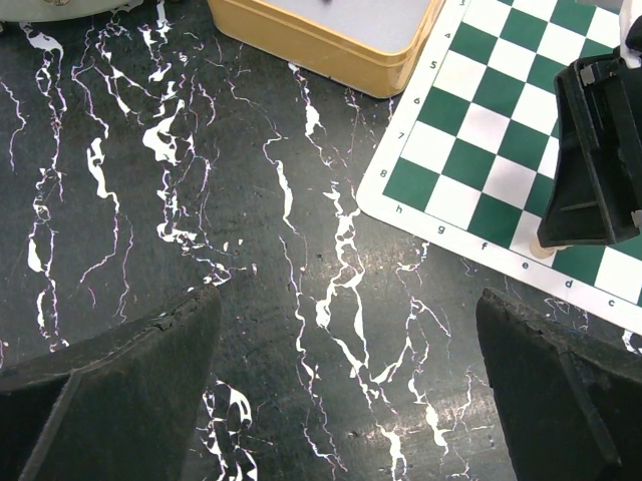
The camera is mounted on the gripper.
[request] Along the direction of approach, how far does the board at x=457, y=180 lie ahead of the tips (mm)? Write numbers in words.
[reply] one hundred eighty-eight millimetres
[request] Looking at this frame, should the TCP go left to align with the board at x=457, y=180?
[reply] no
